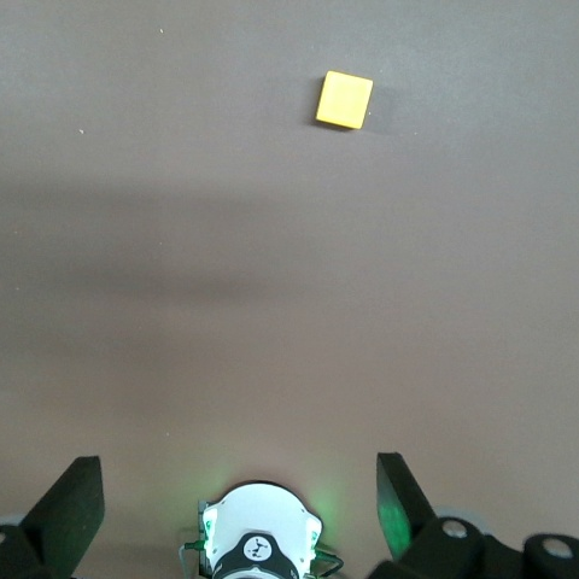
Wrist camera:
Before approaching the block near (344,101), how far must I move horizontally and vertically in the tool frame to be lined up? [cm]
Move 9.3 cm to the right and 22.2 cm up.

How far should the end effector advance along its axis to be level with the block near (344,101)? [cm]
Approx. 36.2 cm.

